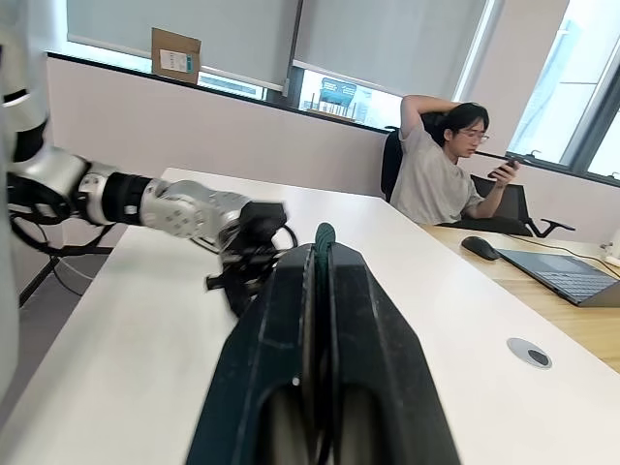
Question: Where in the image can you see the T-shirt?
Answer: (324,232)

Question: Point to a grommet, then give the depth in inches.
Answer: (529,353), 17.1 inches

Question: What's the z-distance of the spot at pixel (129,396) from the camera? In inches, please. Tell me briefly.
Answer: It's roughly 10.3 inches from the lens.

Question: Locate any tabletop with one point.
Answer: (146,367)

Question: Who's closer to the camera, the spot at pixel (480,266) or the spot at pixel (579,301)? Tell me briefly.
Answer: The spot at pixel (579,301) is closest.

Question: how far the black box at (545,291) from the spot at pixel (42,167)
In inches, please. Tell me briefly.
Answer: I can't see the black box here.

